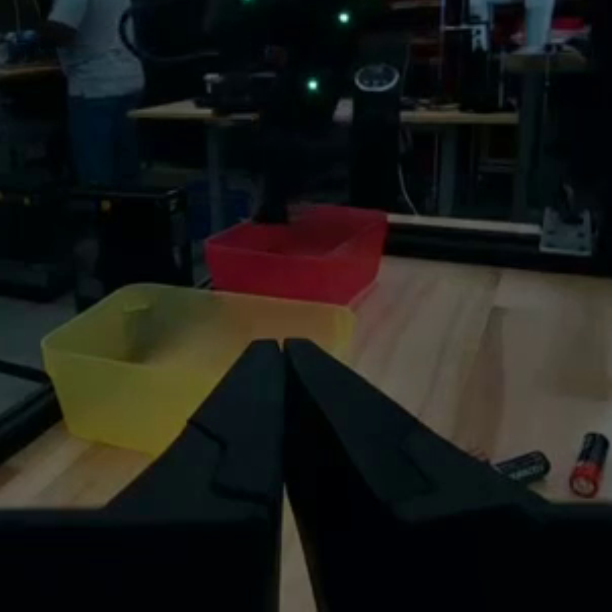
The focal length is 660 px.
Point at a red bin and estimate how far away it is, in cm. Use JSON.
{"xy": [325, 268], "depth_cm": 58.7}
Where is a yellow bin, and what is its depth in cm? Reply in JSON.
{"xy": [140, 400], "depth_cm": 39.9}
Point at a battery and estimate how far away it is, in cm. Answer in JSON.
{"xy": [586, 477], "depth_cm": 36.3}
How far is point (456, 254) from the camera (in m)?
0.739
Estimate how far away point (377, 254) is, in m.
0.698
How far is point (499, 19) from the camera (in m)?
2.590
